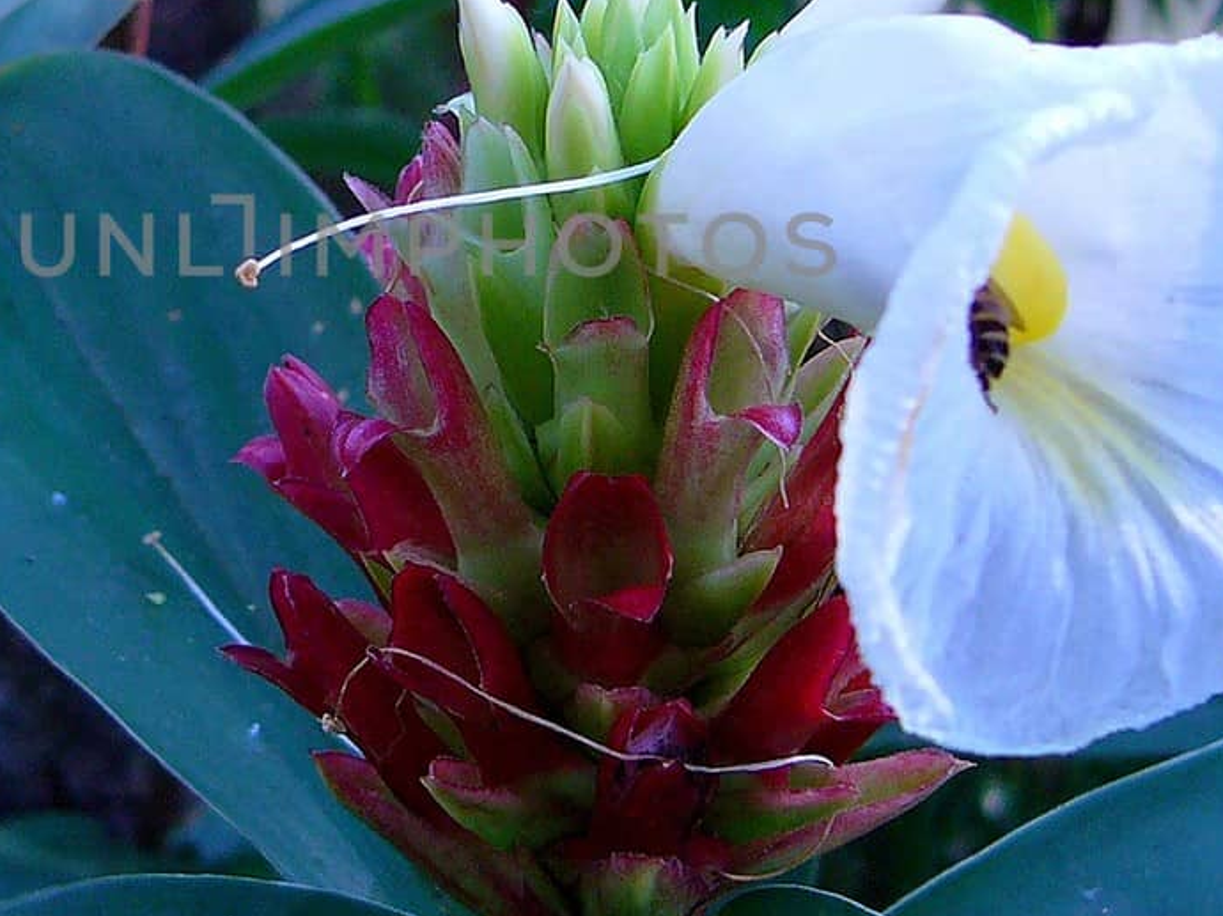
(1) What's the z-distance of the white flower at (1073, 339) from the camera? Measure in cm.
Solution: About 18.7 centimetres.
(2) Let me know the depth of the yellow flower center. Measure in cm.
Solution: About 18.7 centimetres.
(3) If you measured straight from the white flower at (1073, 339) to the yellow flower center at (1016, 302) with a ruler, what would you get? Measure in cm.
Solution: About 0.6 centimetres.
(4) What's the distance to pixel (465, 420) from the camera position? Measure in cm.
Solution: About 20.9 centimetres.
